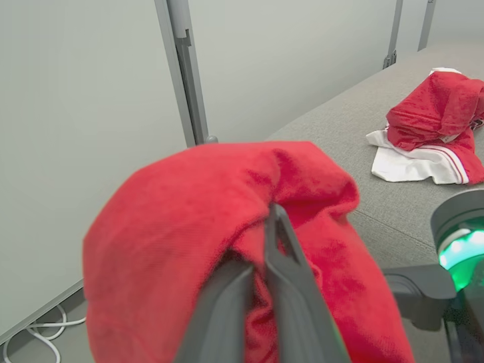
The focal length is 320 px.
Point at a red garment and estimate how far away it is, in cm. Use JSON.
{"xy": [452, 101], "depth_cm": 42.7}
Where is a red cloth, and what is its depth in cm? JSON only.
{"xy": [186, 211], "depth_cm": 8.2}
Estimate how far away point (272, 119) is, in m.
1.014
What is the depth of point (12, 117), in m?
0.496
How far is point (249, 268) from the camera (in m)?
0.076
